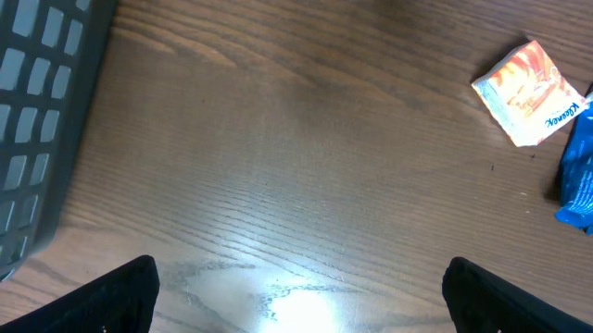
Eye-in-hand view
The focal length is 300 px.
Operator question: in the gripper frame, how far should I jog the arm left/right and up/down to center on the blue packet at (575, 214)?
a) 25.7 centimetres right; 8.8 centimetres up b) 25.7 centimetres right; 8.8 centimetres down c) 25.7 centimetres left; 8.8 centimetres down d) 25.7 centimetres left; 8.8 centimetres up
b) 25.7 centimetres right; 8.8 centimetres down
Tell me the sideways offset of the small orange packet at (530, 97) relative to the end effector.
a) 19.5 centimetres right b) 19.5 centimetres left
a) 19.5 centimetres right
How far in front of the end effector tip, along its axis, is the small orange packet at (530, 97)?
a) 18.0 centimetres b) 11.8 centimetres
a) 18.0 centimetres
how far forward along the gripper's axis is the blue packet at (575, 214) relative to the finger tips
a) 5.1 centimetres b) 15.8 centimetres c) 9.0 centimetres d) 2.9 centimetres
b) 15.8 centimetres
